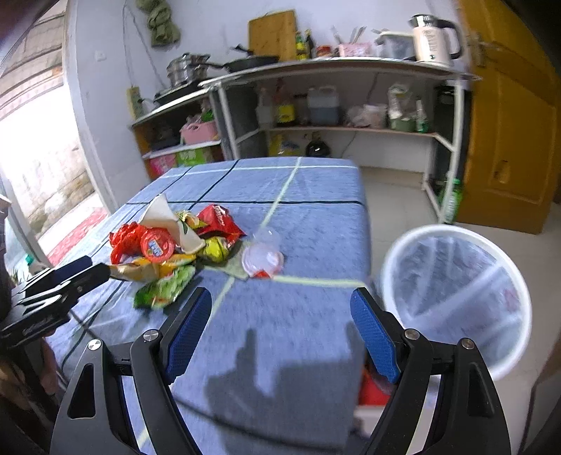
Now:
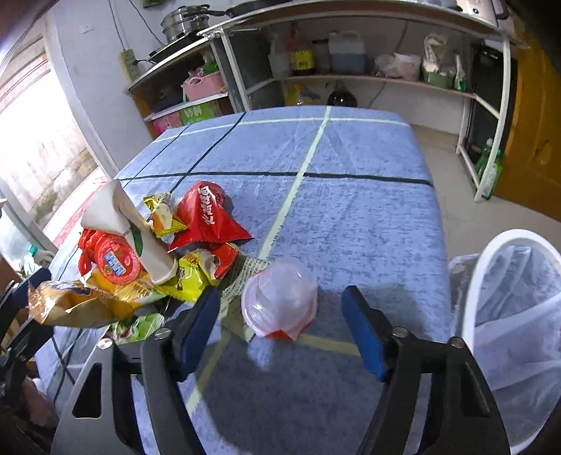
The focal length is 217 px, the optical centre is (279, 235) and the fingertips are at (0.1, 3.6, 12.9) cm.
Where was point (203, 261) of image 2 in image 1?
[220, 240]
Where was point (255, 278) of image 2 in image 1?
[248, 248]
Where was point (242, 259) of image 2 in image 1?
[240, 242]
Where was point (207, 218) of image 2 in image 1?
[220, 222]
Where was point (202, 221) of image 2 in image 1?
[218, 222]
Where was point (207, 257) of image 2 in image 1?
[221, 238]
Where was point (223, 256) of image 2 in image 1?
[230, 239]
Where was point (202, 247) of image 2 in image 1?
[218, 235]
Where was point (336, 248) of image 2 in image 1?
[295, 237]
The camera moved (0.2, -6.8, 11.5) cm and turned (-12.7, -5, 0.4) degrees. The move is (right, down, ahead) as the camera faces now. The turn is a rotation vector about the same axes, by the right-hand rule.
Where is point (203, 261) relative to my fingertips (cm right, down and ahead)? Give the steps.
Match in image 1: (220, 240)
Lens distortion: small
With the camera's turn undone = (220, 240) rotated by (12.7, 5, -0.4) degrees = (239, 192)
Disparity in y = 192 - 261 = -69 px
Pixels from centre = 192 - 235 = -43 px
Depth = (focal length * move down - pixels from centre * move ahead) / disparity = (217 * (-6.8) - (-43) * 11.5) / (-69) = (-1475.6 - (-494.5)) / (-69) = -981.1 / (-69) = 14.2 cm
Right of the camera ≈ -5.3 cm
Down from the camera ≈ 1.8 cm
From the fingertips = (right, down, depth) - fingertips = (-5.3, 1.8, 14.2) - (0.1, 3.6, 12.9) = (-5.4, -1.8, 1.3) cm
Between the fingers? no
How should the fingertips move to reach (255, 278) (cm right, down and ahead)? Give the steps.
Match in image 1: (248, 248)
Lens distortion: small
With the camera's turn undone = (248, 248) rotated by (12.7, 5, -0.4) degrees = (267, 200)
Disparity in y = 200 - 278 = -78 px
Pixels from centre = 200 - 235 = -35 px
Depth = (focal length * move down - pixels from centre * move ahead) / disparity = (217 * (-6.8) - (-35) * 11.5) / (-78) = (-1475.6 - (-402.5)) / (-78) = -1073.1 / (-78) = 13.8 cm
Right of the camera = (x - centre x) * depth / focal length = (255 - 279) * 13.8 / 217 = -1.5 cm
Down from the camera = (y - centre y) * depth / focal length = (278 - 235) * 13.8 / 217 = 2.7 cm
From the fingertips = (right, down, depth) - fingertips = (-1.5, 2.7, 13.8) - (0.1, 3.6, 12.9) = (-1.6, -0.9, 0.9) cm
Between the fingers? maybe
